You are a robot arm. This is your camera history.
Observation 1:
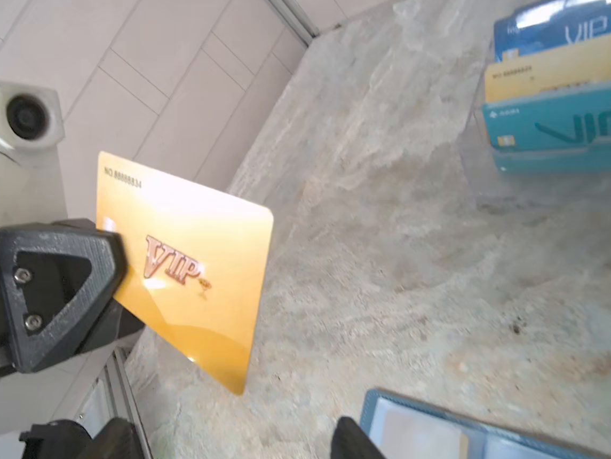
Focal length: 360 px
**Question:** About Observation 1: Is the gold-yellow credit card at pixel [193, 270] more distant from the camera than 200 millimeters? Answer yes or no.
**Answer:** no

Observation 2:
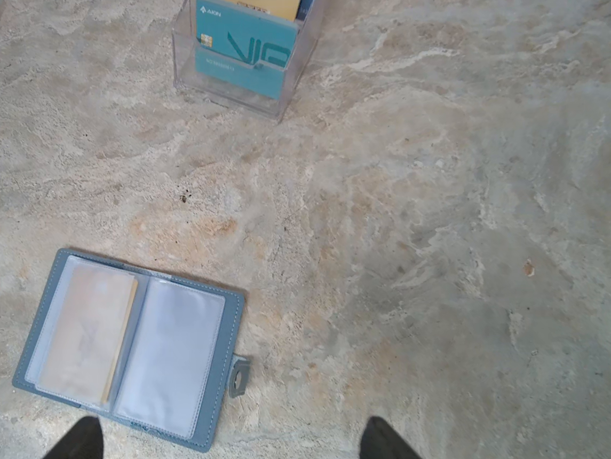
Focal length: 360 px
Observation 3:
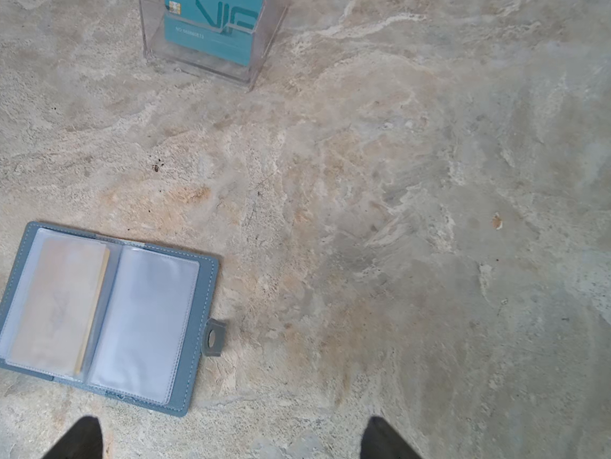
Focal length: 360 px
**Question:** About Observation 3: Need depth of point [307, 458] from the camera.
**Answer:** roughly 240 millimeters

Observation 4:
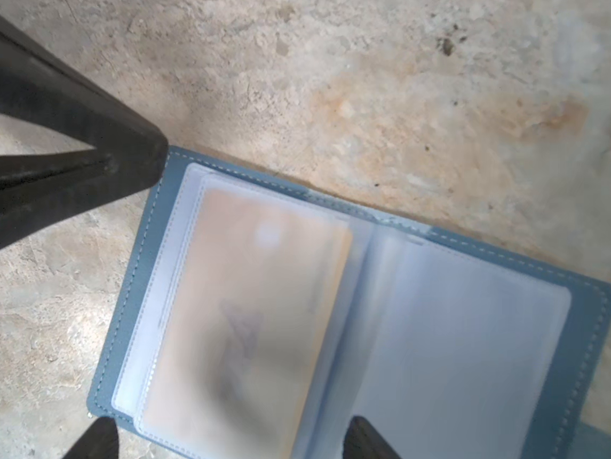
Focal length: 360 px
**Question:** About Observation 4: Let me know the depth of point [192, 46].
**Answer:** roughly 142 millimeters

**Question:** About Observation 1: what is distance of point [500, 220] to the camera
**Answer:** roughly 323 millimeters

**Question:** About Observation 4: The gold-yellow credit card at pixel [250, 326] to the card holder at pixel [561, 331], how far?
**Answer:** roughly 101 millimeters

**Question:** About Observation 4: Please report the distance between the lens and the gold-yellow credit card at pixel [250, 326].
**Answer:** roughly 130 millimeters

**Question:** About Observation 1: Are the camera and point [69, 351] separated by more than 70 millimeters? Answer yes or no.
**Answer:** yes

